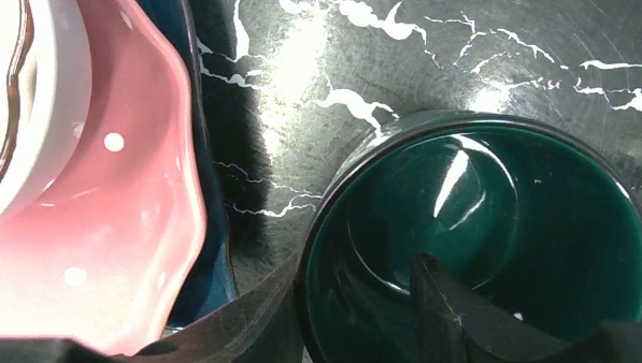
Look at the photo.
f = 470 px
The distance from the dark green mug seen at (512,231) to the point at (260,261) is 10.6 centimeters.
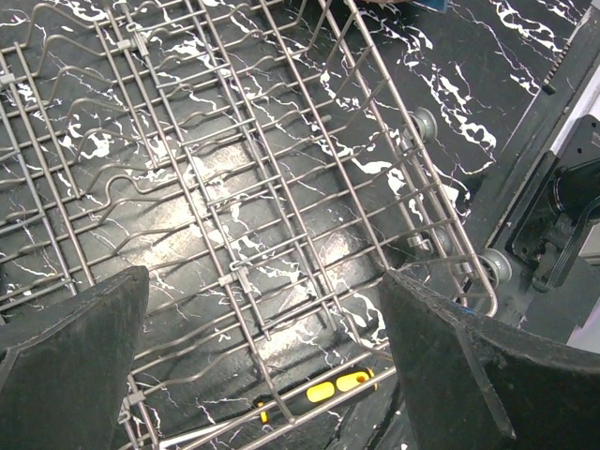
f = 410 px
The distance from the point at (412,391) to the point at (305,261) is 24.7 centimeters.
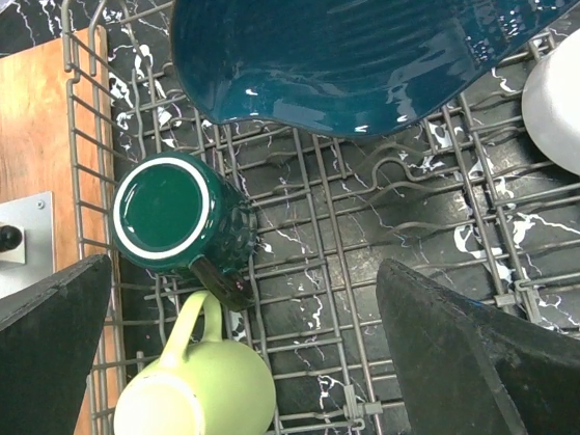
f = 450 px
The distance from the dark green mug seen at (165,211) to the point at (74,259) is 15.3 centimeters.
